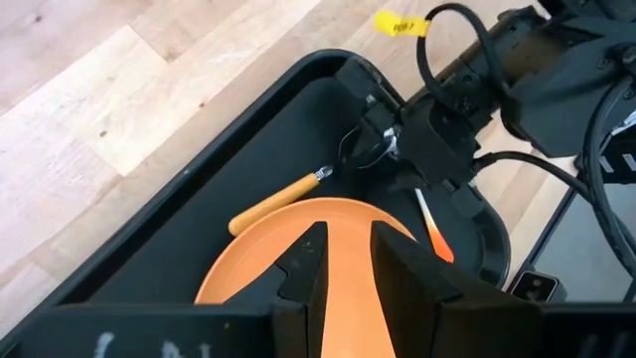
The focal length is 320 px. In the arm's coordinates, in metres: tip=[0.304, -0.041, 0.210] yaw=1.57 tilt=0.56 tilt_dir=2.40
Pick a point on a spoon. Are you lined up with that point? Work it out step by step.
Spoon: at (273, 203)
Where the gripper would land: (247, 213)
Offset right in the picture ≈ 0.024 m
Offset up in the picture ≈ 0.009 m
Picture right, in the arm's axes = (cos(yaw), sin(yaw)) = (cos(1.57), sin(1.57)) = (0.001, 1.000)
Picture up, in the arm's axes = (-sin(yaw), cos(yaw)) = (-1.000, 0.001)
Move = offset right · picture right + offset up · picture up = 0.024 · (0.001, 1.000) + 0.009 · (-1.000, 0.001) = (-0.009, 0.024) m
Target = tip + move = (0.304, -0.041) + (-0.009, 0.024) = (0.295, -0.017) m
Distance to move = √((-0.009)² + 0.024²) = 0.026 m
Lined up (within 0.02 m)? 0.026 ≥ 0.02, so no
